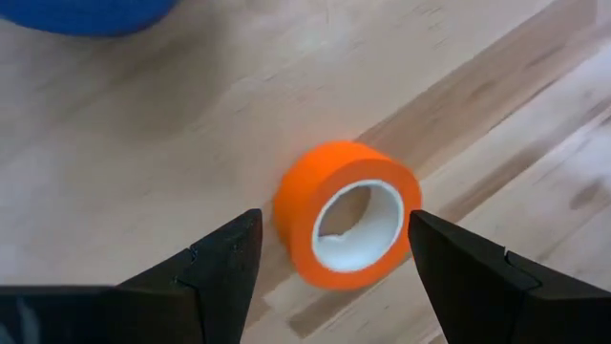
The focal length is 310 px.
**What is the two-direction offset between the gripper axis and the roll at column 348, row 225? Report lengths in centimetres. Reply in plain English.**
The gripper should go 1.0cm to the right and 2.1cm down.

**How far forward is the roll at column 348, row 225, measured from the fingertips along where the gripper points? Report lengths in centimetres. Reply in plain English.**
Around 4.0cm to go.

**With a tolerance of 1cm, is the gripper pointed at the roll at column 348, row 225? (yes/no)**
no

